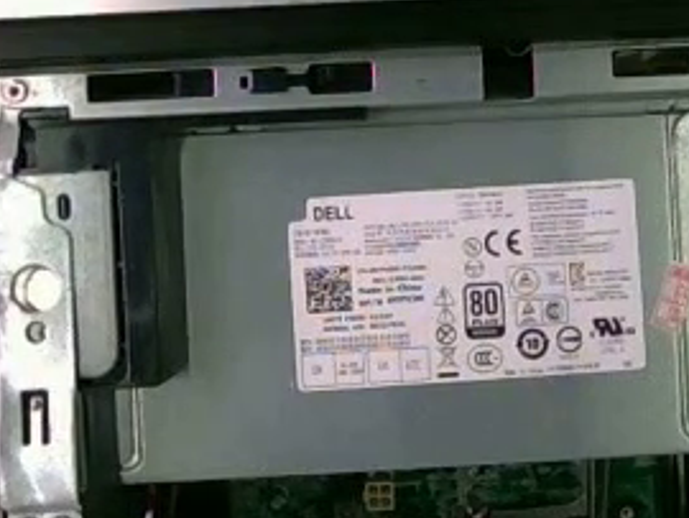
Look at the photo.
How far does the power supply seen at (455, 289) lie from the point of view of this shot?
22.4 centimeters
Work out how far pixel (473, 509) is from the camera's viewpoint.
36.6 centimeters
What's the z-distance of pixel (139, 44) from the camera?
21.1 centimeters
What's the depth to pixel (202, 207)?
22.5 centimeters
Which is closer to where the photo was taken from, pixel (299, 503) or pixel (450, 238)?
pixel (450, 238)
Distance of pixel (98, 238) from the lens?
21.3 centimeters
